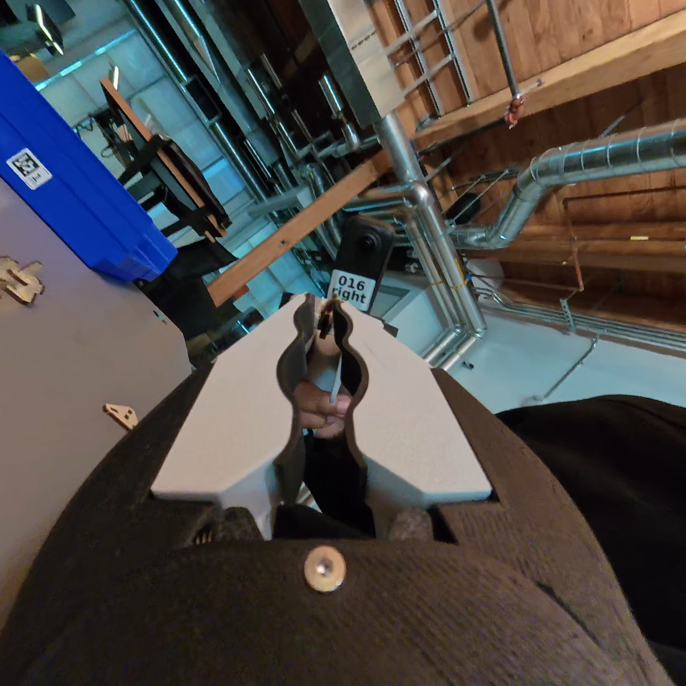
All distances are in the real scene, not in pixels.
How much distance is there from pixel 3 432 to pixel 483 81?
3.535 metres

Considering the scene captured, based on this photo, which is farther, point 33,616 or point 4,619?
point 4,619

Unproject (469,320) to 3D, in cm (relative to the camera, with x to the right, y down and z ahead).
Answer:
(121.0, -21.9, 334.4)

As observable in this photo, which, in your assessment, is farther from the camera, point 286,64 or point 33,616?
point 286,64

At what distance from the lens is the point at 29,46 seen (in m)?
2.692

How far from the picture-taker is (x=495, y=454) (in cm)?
7.3

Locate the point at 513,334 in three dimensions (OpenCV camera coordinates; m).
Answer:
(1.620, -0.088, 3.350)

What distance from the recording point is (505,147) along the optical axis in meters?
2.938

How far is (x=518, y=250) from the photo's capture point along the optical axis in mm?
2993

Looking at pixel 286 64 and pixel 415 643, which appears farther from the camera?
pixel 286 64

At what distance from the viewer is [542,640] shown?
4.6cm

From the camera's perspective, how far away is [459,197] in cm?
332.2

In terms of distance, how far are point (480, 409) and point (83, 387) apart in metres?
0.229

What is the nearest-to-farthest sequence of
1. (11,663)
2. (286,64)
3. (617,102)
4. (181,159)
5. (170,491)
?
(11,663), (170,491), (181,159), (617,102), (286,64)

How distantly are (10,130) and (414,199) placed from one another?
264.8 cm

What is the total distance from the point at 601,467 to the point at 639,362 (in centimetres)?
299.5

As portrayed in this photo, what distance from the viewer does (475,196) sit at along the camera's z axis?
3271mm

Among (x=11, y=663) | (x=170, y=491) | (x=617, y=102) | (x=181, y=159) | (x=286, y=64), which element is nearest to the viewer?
(x=11, y=663)

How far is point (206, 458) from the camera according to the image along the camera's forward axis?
0.229ft

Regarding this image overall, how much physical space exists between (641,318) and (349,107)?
115.36 inches

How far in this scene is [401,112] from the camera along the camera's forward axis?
3141mm

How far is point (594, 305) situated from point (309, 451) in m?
3.469

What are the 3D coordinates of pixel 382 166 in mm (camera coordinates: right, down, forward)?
(366, -1659, 3189)
